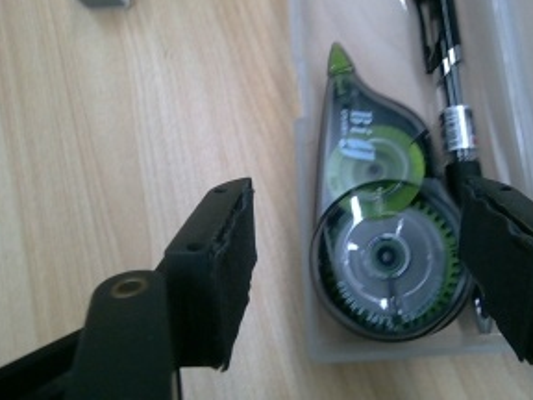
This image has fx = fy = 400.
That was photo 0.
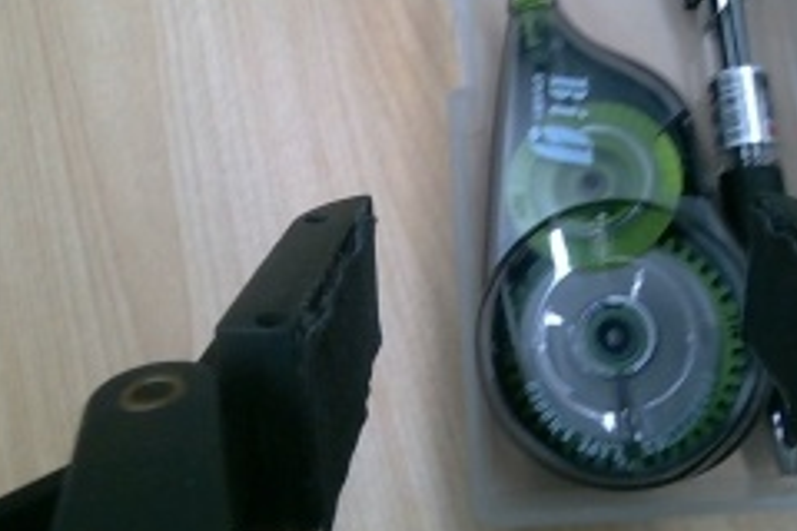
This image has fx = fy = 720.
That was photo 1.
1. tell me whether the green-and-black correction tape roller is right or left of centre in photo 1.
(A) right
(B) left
A
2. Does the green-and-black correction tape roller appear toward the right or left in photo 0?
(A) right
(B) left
A
